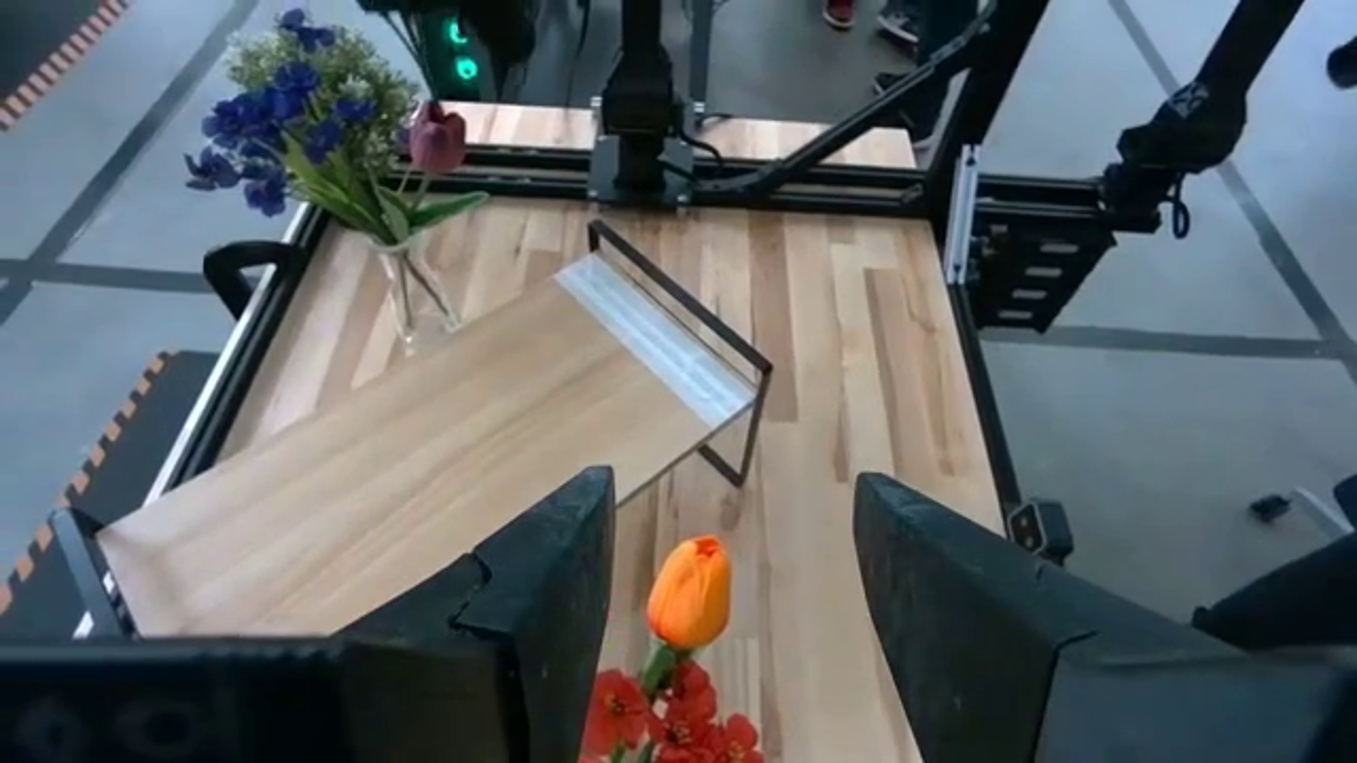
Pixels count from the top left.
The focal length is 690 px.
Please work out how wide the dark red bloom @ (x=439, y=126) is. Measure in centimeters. I'd estimate 3.4 cm.
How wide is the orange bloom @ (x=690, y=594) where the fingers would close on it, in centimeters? Roughly 3.1 cm.
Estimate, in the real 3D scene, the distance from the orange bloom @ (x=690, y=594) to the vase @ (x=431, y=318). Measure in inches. That's roughly 21.7 in.
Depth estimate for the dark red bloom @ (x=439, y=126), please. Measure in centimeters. Roughly 43.1 cm.
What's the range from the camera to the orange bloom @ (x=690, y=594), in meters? Looks like 0.268 m.
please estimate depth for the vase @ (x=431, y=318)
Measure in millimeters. Looks like 724 mm.
